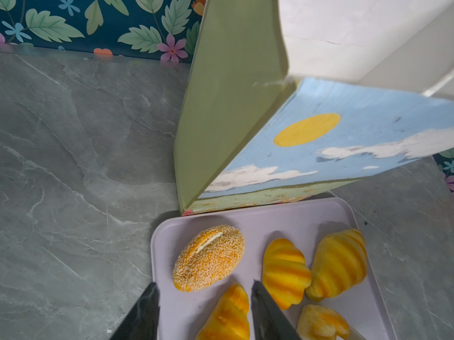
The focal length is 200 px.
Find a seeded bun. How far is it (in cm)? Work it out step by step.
Location: (209, 258)
Edge pixels: (190, 242), (226, 276)
Apparent span = √((226 - 190)² + (276 - 242)²) = 50 px
True span ≈ 6.2 cm
Depth = focal length × true span / apparent span = 200 × 6.2 / 50 = 24.8 cm
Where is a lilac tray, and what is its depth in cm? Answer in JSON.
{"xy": [302, 221], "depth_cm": 36.2}
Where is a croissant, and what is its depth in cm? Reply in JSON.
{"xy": [286, 274], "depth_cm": 28.0}
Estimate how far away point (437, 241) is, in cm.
44.2
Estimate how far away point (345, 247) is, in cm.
31.5
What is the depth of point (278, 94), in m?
0.076
